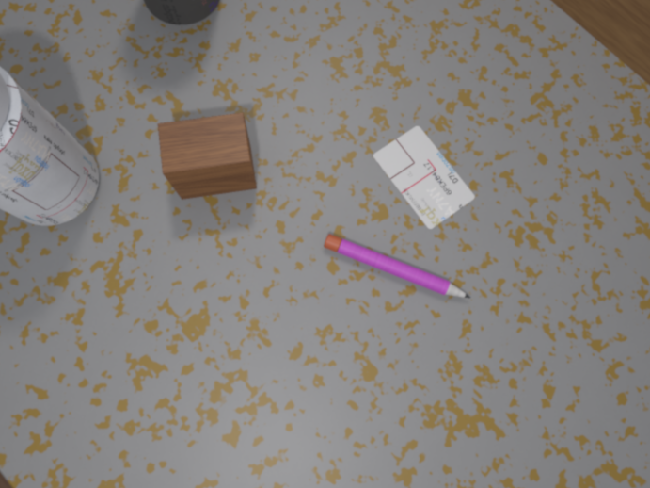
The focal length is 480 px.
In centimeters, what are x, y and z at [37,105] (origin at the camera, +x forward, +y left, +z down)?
(32.2, 19.4, -9.3)

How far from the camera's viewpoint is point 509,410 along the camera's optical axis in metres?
0.40

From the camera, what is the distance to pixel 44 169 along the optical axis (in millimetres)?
333

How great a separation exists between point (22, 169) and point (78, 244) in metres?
0.10

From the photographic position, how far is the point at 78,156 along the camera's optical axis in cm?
37.5

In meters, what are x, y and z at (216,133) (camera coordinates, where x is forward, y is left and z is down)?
(0.367, 0.083, -0.085)

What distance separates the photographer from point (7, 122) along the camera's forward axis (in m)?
0.29

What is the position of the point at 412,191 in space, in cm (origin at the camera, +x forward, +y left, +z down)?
(43.4, -7.9, -4.7)

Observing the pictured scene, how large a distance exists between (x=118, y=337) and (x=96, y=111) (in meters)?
0.20

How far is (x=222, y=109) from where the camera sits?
0.44m

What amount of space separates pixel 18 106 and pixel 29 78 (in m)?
0.18

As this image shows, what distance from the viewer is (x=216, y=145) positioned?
0.36 m

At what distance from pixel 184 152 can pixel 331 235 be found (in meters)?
0.14

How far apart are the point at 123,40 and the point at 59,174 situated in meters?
0.17

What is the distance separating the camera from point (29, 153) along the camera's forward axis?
1.023 ft

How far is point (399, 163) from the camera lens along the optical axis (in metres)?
0.44

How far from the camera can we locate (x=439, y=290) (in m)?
0.41

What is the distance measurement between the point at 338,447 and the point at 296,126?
277 mm
